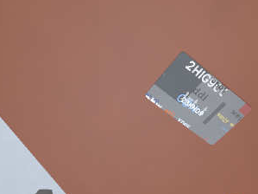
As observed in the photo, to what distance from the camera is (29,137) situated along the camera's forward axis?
1.016 ft

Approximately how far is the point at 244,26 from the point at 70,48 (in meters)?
0.15

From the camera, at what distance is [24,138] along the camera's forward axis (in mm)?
311

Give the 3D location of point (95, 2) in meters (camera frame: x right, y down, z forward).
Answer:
(-0.026, -0.075, 0.244)

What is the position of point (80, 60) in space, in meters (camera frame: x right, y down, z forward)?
(-0.042, -0.031, 0.267)

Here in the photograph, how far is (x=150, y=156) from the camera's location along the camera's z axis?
0.985 feet

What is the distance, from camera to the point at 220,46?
0.801 feet

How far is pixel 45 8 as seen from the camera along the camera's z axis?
252 mm

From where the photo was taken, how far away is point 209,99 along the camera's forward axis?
26.4 centimetres

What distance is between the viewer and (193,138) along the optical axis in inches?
11.20

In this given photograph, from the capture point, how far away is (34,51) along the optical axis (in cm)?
26.9
